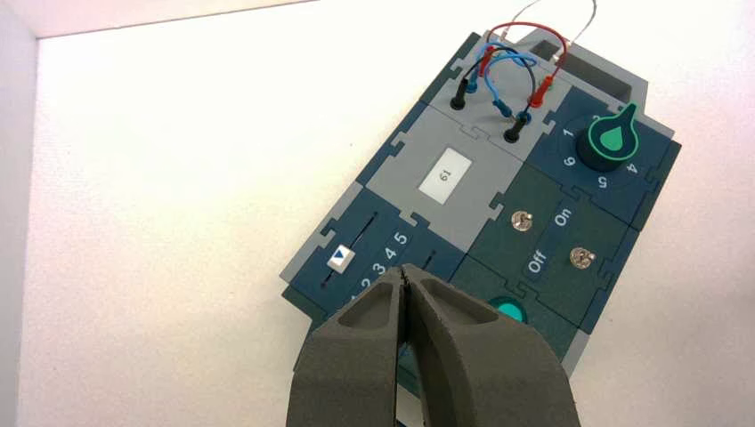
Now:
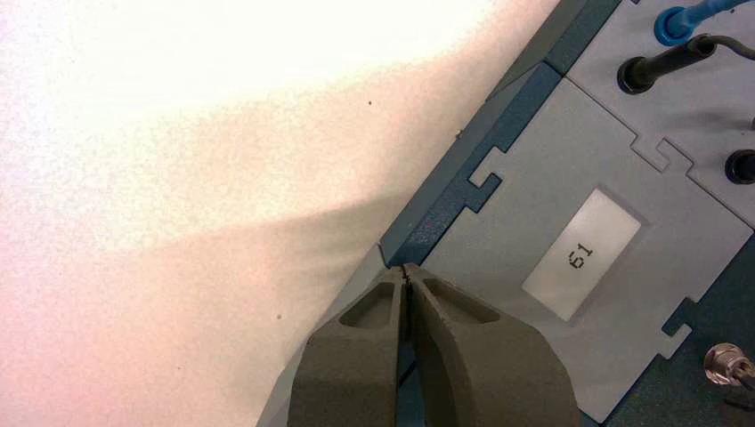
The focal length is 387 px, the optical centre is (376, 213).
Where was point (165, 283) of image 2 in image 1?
[230, 239]
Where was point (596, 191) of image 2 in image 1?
[448, 148]
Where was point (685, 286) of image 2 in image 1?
[496, 186]
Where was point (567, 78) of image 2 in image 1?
[429, 105]
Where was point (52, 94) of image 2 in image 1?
[186, 143]
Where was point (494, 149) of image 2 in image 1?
[400, 132]
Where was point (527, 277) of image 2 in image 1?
[421, 184]
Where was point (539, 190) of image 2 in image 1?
[422, 148]
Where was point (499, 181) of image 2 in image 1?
[403, 144]
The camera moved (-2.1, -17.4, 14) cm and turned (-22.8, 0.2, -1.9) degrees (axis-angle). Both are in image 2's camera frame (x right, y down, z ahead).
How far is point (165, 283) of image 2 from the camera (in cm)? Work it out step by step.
In image 1: (230, 239)
Lens distortion: small
Without the rotation = (230, 239) rotated by (22.8, -0.2, 1.9) degrees = (222, 75)
Shift in y = 75 - 283 = -208 px
Pixels from centre = 75 - 213 = -138 px
Depth = (focal length * move down - pixels from centre * move ahead) / shift = (387 * (-17.4) - (-138) * 14) / (-208) = (-6733.8 - (-1932)) / (-208) = -4801.8 / (-208) = 23.1 cm
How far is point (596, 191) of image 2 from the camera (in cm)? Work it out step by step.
In image 1: (448, 148)
Lens distortion: small
Without the rotation = (448, 148) rotated by (22.8, -0.2, 1.9) degrees = (464, -29)
Shift in y = -29 - 191 = -220 px
Pixels from centre = -29 - 213 = -242 px
Depth = (focal length * move down - pixels from centre * move ahead) / shift = (387 * (-17.4) - (-242) * 14) / (-220) = (-6733.8 - (-3388)) / (-220) = -3345.8 / (-220) = 15.2 cm
